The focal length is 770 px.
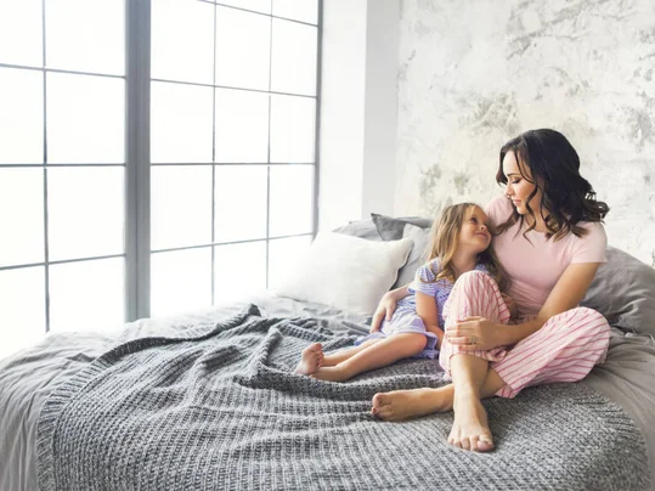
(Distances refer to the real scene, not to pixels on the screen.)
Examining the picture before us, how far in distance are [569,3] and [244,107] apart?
1.60 meters

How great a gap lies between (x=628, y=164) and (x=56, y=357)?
2.42 metres

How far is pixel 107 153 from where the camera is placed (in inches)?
126

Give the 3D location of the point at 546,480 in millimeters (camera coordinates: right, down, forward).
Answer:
(404, 435, 1425)

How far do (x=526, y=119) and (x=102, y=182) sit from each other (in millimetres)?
1939

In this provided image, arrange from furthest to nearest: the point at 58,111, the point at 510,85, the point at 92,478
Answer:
1. the point at 510,85
2. the point at 58,111
3. the point at 92,478

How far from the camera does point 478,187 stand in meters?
3.79

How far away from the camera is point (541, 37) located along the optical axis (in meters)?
3.52

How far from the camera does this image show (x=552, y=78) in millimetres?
3497

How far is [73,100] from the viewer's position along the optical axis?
306 centimetres

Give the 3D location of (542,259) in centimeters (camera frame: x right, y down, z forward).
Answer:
(61, 4, 219)

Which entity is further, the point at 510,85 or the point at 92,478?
the point at 510,85

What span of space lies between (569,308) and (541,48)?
183 cm

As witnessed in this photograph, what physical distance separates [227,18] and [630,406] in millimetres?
2675

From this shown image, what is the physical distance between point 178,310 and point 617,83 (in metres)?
2.22

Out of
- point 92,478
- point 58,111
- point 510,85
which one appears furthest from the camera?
point 510,85

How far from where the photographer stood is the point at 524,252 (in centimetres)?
224

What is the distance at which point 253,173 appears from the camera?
394 centimetres

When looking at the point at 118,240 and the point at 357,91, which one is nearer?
the point at 118,240

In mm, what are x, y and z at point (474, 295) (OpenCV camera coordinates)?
(378, 130, 1981)

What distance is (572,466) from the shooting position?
150 centimetres

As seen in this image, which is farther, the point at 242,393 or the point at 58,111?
the point at 58,111

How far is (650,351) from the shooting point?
213 cm
